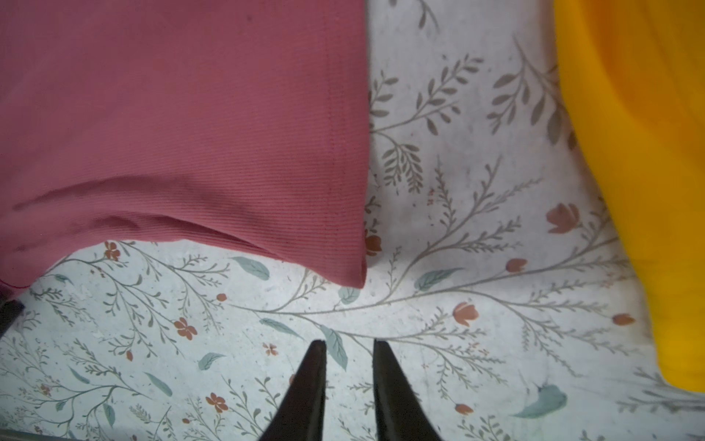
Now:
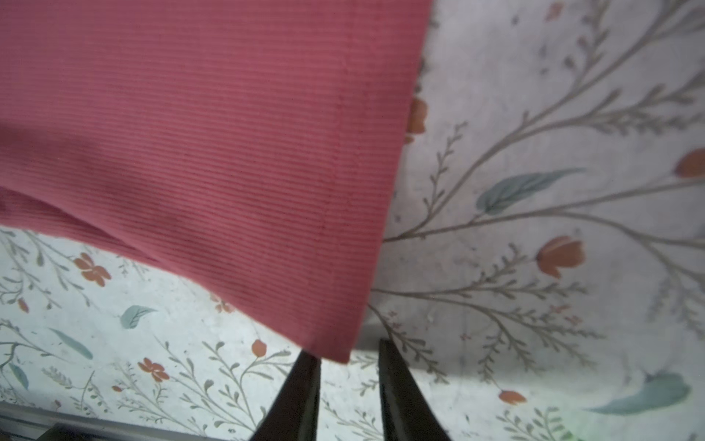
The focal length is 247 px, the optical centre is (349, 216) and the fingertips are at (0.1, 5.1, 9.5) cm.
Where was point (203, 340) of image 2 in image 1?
[255, 377]
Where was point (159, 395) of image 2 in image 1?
[218, 425]
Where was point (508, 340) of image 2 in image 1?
[451, 367]
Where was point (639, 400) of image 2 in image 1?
[540, 406]
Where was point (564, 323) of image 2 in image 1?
[480, 354]
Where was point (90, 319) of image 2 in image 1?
[177, 364]
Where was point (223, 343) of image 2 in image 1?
[269, 378]
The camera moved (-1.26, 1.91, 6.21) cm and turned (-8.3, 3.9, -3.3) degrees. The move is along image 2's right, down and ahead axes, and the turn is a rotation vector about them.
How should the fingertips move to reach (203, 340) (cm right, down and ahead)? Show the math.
Same point in image 1: (255, 377)
Lens distortion: small
Corrected for the turn = (255, 377) rotated by (8.3, -3.9, 3.3) degrees = (236, 328)
Disparity in x = 236 - 203 = 33 px
Pixels from centre = 236 - 349 = -113 px
Depth = (focal length * move right - pixels from centre * move ahead) / disparity = (247 * (-1.26) - (-113) * 6.21) / 33 = (-311.22 - (-701.73)) / 33 = 390.51 / 33 = 11.8 cm
Right of the camera: about -7.0 cm
Down from the camera: about 5.6 cm
Offset = (right, down, depth) - fingertips = (-7.0, 5.6, 11.8) - (0.1, 5.1, 9.5) = (-7.1, 0.5, 2.3) cm
If I closed now, would that point be between the fingertips? no
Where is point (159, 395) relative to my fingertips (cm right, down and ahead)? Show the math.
Same point in image 1: (218, 425)
Lens distortion: small
Corrected for the turn = (218, 425) rotated by (8.3, -3.9, 3.3) degrees = (200, 369)
Disparity in x = 200 - 159 = 41 px
Pixels from centre = 200 - 349 = -149 px
Depth = (focal length * move right - pixels from centre * move ahead) / disparity = (247 * (-1.26) - (-149) * 6.21) / 41 = (-311.22 - (-925.29)) / 41 = 614.07 / 41 = 15.0 cm
Right of the camera: about -11.6 cm
Down from the camera: about 10.2 cm
Offset = (right, down, depth) - fingertips = (-11.6, 10.2, 15.0) - (0.1, 5.1, 9.5) = (-11.7, 5.1, 5.5) cm
If I closed now, would that point be between the fingertips? no
